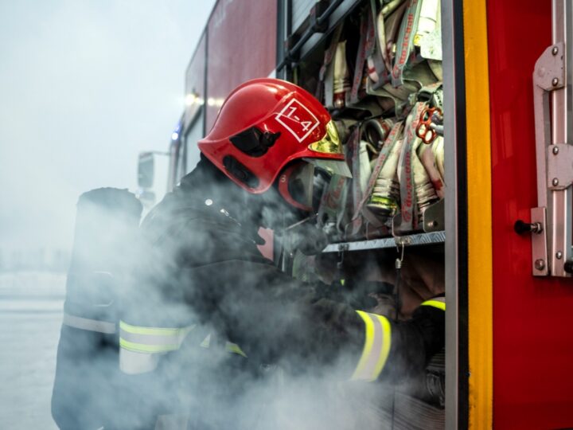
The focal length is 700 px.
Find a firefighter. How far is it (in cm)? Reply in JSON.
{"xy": [239, 289], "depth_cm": 135.9}
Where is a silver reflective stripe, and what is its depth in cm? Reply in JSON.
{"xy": [373, 346], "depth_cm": 135.6}
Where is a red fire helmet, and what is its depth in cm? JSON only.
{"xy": [270, 134], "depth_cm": 165.7}
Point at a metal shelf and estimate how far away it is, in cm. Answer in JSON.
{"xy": [391, 241], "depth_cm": 175.0}
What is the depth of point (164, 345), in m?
1.450
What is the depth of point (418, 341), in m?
1.369
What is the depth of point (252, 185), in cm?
168.1
